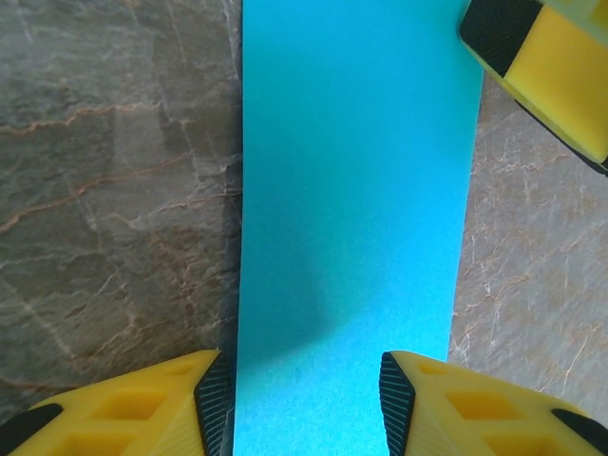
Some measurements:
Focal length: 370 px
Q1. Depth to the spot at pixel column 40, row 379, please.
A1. Depth: 7.2 centimetres.

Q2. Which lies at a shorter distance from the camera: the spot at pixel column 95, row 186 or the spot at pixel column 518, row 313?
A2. The nearer one is the spot at pixel column 95, row 186.

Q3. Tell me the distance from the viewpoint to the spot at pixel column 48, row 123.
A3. About 6.5 centimetres from the camera.

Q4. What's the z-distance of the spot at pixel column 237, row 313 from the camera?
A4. Around 9.4 centimetres.

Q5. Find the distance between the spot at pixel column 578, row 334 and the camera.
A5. Roughly 24.9 centimetres from the viewpoint.

